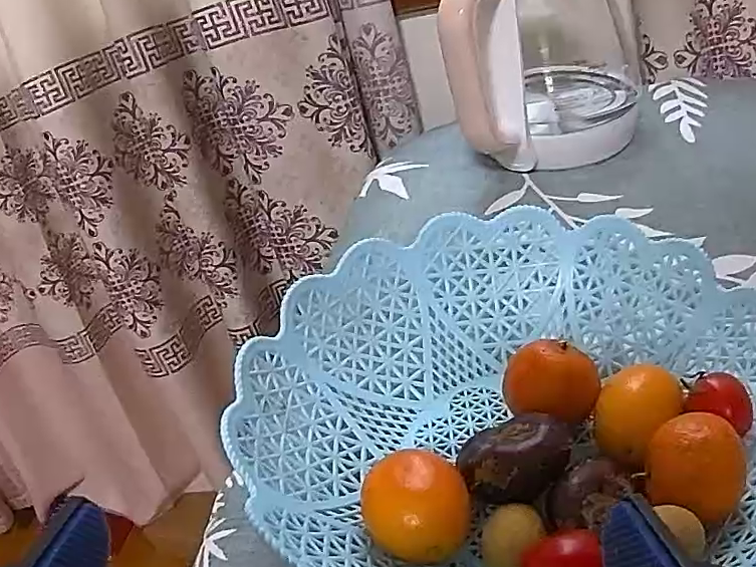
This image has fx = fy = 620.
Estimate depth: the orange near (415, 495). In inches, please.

The depth is 7.8 inches.

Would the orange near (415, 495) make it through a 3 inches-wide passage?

Yes

